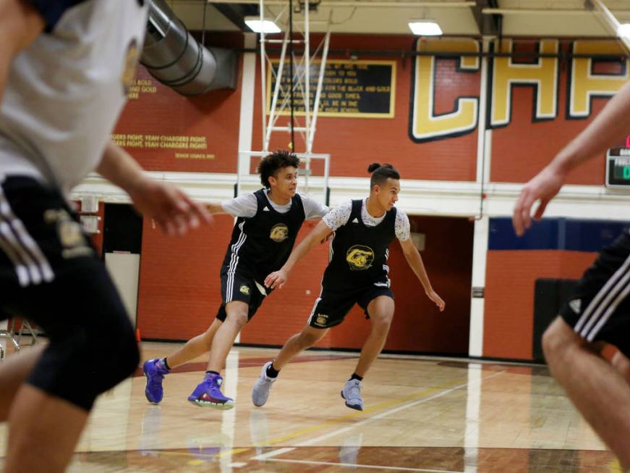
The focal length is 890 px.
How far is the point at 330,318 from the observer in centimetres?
659

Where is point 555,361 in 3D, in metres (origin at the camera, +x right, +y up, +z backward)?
(0.56, -0.29, -2.09)

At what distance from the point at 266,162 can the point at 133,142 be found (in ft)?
33.9

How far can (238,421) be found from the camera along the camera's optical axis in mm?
5658

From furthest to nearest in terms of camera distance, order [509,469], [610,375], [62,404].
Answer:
[509,469], [610,375], [62,404]

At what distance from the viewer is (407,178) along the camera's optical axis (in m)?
15.6

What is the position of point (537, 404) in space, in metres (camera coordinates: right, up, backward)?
(2.03, -1.53, -8.13)

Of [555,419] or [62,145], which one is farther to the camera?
[555,419]

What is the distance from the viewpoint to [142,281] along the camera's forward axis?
16141mm

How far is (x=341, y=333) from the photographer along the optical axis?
645 inches

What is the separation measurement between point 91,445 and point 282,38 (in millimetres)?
12449

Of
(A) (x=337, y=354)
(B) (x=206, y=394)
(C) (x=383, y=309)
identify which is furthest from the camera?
(A) (x=337, y=354)

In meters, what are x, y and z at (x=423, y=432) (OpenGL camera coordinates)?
(0.69, -1.24, -5.68)

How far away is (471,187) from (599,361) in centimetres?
1357

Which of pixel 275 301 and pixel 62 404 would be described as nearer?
pixel 62 404

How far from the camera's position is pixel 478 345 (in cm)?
1547

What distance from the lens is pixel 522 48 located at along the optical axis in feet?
50.8

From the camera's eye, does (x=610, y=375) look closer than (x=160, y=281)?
Yes

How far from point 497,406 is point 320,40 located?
974cm

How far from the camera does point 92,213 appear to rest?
16184mm

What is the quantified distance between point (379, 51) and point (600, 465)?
11962 millimetres

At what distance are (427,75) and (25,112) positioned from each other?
14.4 m

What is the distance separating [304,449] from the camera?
15.3 feet
